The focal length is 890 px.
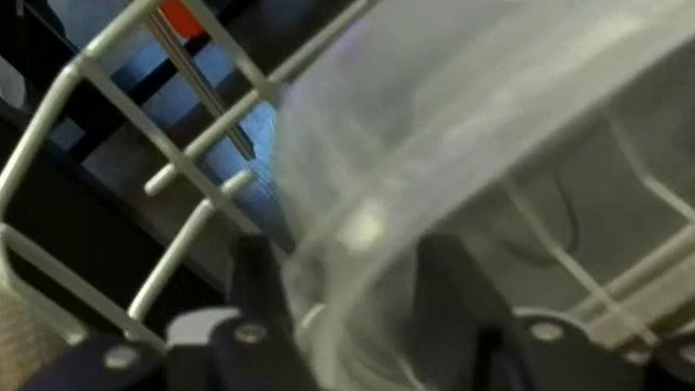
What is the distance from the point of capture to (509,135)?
5.44 inches

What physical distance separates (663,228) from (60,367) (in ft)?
0.531

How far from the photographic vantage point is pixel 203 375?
12.4cm

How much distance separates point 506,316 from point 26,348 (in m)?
1.407

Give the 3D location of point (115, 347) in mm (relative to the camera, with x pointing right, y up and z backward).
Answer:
(-31, -21, -117)

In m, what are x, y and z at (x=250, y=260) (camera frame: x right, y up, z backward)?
(-0.017, -0.011, -0.157)

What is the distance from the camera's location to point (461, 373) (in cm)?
14.9

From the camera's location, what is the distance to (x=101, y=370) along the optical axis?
0.368 ft

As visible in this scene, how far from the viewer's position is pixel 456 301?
0.499 feet

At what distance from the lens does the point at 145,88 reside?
1519 mm

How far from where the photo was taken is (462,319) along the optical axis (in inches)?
5.87

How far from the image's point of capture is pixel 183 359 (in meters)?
0.128

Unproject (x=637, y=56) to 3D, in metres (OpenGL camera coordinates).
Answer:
(0.040, 0.020, -0.136)

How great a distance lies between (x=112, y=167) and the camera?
154.4 cm
